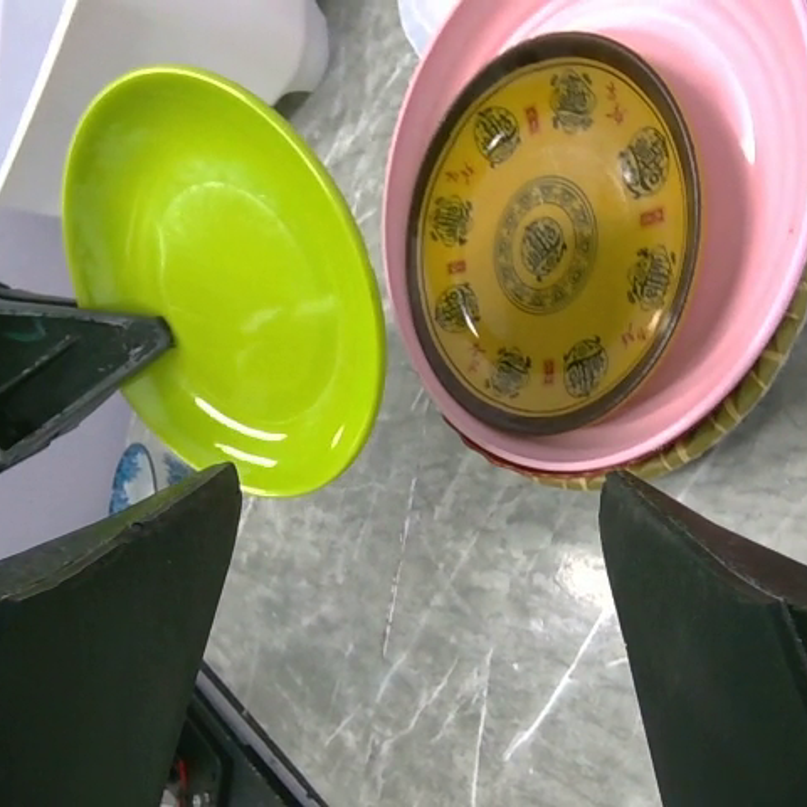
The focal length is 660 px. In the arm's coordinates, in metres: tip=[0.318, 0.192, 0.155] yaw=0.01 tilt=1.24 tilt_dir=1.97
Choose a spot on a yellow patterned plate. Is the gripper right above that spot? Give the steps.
Yellow patterned plate: pixel (553, 239)
Where the gripper would land: (722, 499)
Offset right in the image ≈ -0.040 m
Offset up in the image ≈ 0.102 m
Image right, in the arm's axes = (cos(yaw), sin(yaw)) = (cos(0.01), sin(0.01)) = (1.000, 0.010)
Image up, in the arm's axes = (-sin(yaw), cos(yaw)) = (-0.010, 1.000)
Move = offset right × image right + offset up × image up = -0.040 × (1.000, 0.010) + 0.102 × (-0.010, 1.000) = (-0.041, 0.102) m
Target = tip + move = (0.318, 0.192) + (-0.041, 0.102) = (0.277, 0.294) m
Distance to move = √((-0.041)² + 0.102²) = 0.110 m
Lined up (within 0.02 m)? 0.110 ≥ 0.02, so no
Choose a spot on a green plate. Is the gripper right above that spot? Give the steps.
Green plate: pixel (207, 219)
Where the gripper would land: (722, 499)
Offset right in the image ≈ -0.109 m
Offset up in the image ≈ 0.101 m
Image right, in the arm's axes = (cos(yaw), sin(yaw)) = (cos(0.01), sin(0.01)) = (1.000, 0.010)
Image up, in the arm's axes = (-sin(yaw), cos(yaw)) = (-0.010, 1.000)
Move = offset right × image right + offset up × image up = -0.109 × (1.000, 0.010) + 0.101 × (-0.010, 1.000) = (-0.110, 0.100) m
Target = tip + move = (0.318, 0.192) + (-0.110, 0.100) = (0.208, 0.292) m
Distance to move = √((-0.110)² + 0.100²) = 0.149 m
Lined up (within 0.02 m)? 0.149 ≥ 0.02, so no
